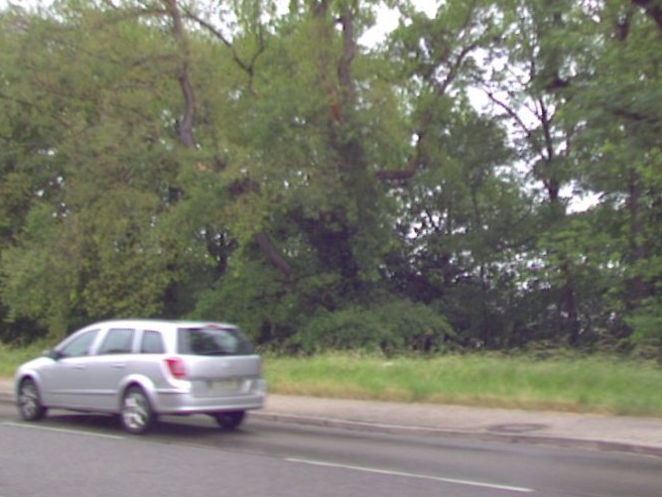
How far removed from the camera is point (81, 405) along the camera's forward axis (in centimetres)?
1395

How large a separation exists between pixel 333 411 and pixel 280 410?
376 cm

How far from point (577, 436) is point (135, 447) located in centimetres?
537

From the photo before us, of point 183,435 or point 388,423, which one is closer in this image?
point 183,435

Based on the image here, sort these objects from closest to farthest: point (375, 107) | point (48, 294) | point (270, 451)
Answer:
point (270, 451) < point (48, 294) < point (375, 107)

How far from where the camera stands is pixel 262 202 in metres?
33.3

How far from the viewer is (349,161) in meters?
30.4

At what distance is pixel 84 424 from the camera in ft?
51.4

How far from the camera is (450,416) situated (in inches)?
589

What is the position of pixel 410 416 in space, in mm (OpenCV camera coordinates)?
(1233, 2503, 15261)

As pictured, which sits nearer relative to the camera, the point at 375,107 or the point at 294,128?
the point at 294,128

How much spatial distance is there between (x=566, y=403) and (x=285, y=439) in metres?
4.27

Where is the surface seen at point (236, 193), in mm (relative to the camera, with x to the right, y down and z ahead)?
(-2860, -1643, 31255)

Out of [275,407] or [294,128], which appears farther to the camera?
[294,128]

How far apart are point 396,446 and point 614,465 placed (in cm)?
286

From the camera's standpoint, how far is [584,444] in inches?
454

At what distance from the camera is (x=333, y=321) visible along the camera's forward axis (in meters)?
31.0

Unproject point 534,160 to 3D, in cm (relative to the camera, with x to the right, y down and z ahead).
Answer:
(901, -376, 4411)

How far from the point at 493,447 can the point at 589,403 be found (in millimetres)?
3023

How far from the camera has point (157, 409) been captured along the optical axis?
12628 millimetres

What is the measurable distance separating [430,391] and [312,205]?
43.7ft

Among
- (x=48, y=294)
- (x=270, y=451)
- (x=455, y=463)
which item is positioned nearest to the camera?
(x=455, y=463)

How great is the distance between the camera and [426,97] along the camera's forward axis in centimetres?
3587
